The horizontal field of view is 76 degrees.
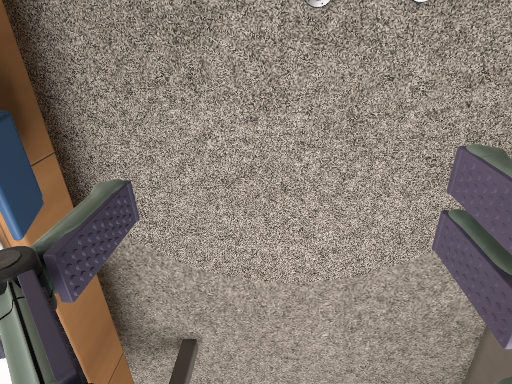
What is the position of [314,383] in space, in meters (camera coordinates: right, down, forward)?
(0.330, 1.079, 1.849)

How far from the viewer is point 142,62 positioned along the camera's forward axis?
111.0cm

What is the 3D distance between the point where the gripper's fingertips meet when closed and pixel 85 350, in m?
0.817

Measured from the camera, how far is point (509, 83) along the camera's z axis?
105.5 centimetres

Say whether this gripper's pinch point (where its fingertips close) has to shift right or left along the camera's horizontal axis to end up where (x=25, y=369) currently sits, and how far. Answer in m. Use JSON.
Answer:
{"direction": "left", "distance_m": 0.055}

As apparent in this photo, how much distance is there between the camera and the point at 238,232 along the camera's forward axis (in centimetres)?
140.6

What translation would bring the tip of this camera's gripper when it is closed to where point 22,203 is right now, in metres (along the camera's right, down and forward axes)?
(-0.313, 0.012, 0.294)

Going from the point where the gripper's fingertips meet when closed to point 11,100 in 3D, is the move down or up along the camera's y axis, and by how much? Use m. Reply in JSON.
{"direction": "up", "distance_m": 0.155}

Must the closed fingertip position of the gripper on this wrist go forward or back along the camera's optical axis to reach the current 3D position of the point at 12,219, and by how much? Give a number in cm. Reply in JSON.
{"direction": "forward", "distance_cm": 26.7}

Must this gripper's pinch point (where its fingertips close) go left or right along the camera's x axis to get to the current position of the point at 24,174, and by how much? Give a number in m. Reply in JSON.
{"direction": "left", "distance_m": 0.324}

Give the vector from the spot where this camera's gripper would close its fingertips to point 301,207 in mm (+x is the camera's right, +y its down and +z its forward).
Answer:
(173, 60, 1195)

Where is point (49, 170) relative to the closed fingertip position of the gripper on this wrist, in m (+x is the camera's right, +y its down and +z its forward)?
(-0.409, -0.045, 0.503)

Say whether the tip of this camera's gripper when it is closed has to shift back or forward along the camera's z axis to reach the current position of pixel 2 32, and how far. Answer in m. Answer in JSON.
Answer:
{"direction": "forward", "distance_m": 0.397}

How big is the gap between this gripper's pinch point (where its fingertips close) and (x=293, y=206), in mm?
1206

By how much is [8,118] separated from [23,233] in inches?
5.92

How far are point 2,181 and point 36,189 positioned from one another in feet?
0.295

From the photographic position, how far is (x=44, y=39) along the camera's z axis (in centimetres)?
109.9

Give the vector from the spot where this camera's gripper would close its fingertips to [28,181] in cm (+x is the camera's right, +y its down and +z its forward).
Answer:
(-32.4, -1.8, 32.2)

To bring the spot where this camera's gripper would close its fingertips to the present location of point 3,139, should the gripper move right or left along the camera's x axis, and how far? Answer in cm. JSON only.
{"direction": "left", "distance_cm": 32.1}

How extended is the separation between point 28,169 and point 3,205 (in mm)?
88
